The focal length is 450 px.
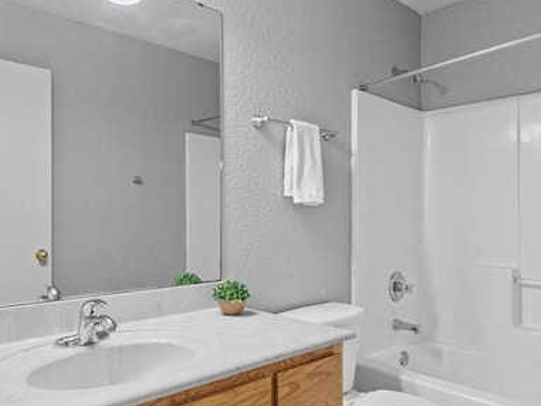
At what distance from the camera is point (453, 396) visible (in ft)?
6.54

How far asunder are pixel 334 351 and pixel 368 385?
1.05 m

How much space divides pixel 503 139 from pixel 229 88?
1.73 m

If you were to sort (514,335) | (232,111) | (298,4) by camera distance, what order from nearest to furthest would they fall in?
1. (232,111)
2. (298,4)
3. (514,335)

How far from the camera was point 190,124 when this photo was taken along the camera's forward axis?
163 centimetres

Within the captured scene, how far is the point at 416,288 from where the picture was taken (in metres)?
2.86

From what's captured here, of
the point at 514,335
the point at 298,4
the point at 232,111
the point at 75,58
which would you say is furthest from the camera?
the point at 514,335

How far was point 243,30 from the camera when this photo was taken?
1823 mm

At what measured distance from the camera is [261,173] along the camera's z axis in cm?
187

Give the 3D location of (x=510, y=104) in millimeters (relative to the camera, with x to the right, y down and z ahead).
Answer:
(1319, -545, 2650)

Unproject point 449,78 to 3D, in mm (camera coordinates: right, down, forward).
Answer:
(1098, -769, 2931)

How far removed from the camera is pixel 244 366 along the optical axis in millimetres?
1018

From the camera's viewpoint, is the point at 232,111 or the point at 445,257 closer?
the point at 232,111

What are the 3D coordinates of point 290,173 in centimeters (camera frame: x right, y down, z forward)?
(8, -12, 192)

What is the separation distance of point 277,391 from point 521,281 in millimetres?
1998

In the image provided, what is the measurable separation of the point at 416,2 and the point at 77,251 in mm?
2560

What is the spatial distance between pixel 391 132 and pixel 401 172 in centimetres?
25

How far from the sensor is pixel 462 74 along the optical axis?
2.88 metres

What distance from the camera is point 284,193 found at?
6.32 ft

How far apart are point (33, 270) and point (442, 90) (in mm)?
2630

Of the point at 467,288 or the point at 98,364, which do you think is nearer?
the point at 98,364

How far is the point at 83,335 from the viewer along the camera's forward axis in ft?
3.68

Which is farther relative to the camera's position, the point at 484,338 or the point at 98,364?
the point at 484,338
